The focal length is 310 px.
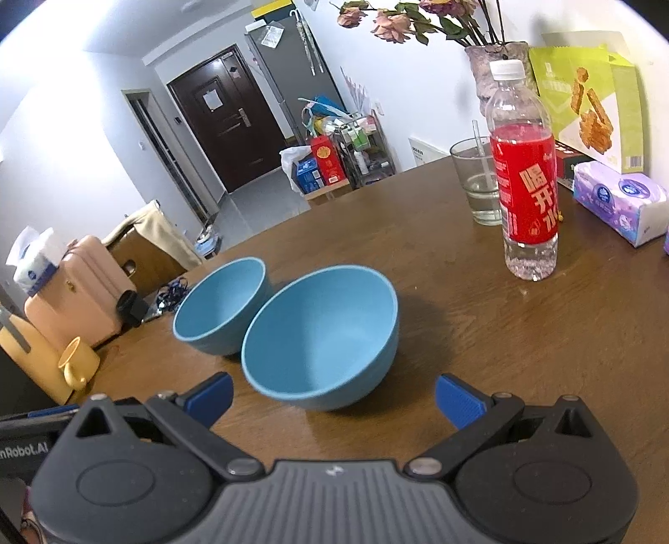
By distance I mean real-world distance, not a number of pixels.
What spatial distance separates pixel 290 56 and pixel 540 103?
3016mm

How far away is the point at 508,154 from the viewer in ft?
0.70

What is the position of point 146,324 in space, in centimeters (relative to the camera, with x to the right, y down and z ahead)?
(-42.2, 5.1, 59.5)

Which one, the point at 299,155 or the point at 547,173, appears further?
the point at 299,155

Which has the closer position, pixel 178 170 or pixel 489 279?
pixel 489 279

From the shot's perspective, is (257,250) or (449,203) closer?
(449,203)

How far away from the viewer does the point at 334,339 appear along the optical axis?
1.089 feet

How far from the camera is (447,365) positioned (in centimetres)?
27.0

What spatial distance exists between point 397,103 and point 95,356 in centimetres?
155.5

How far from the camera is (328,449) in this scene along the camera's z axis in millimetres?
255

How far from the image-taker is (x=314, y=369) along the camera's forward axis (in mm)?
319

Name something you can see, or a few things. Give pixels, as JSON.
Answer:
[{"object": "glass", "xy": [479, 182]}, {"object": "red-labelled water bottle", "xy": [525, 184]}]

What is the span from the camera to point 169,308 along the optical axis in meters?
0.59

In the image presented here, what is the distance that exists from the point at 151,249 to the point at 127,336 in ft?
0.99

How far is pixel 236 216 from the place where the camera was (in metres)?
3.68

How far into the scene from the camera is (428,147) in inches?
45.75

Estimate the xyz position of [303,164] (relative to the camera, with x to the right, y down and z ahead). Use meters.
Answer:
(-0.234, -0.964, 2.037)

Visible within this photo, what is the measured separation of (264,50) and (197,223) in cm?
221.2
